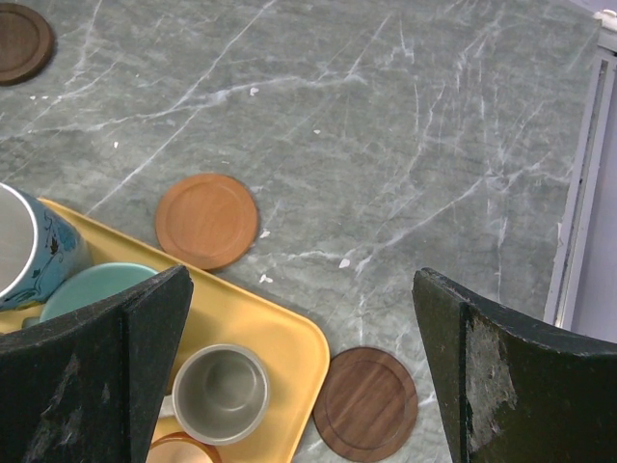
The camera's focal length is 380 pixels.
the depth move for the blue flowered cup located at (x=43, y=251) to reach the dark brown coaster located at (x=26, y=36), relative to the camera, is farther
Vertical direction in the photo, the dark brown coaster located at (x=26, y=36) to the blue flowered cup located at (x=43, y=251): down.
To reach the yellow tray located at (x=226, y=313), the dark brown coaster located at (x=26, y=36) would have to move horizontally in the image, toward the right.
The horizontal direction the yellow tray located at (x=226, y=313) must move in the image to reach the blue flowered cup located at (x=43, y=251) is left.
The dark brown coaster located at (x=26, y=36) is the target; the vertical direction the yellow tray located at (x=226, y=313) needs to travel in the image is up.
